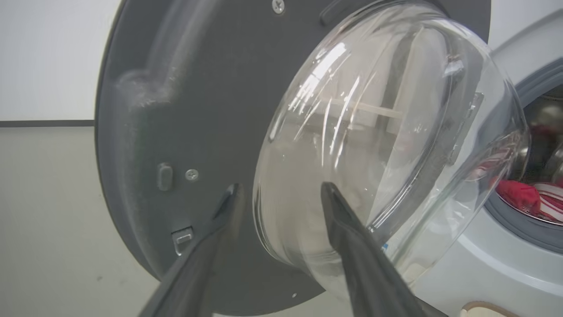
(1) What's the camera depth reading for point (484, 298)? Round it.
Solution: around 0.45 metres
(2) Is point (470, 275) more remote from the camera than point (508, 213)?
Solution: yep
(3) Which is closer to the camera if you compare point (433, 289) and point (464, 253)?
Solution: point (464, 253)
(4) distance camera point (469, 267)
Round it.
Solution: around 0.45 metres
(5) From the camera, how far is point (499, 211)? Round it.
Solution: around 0.40 metres
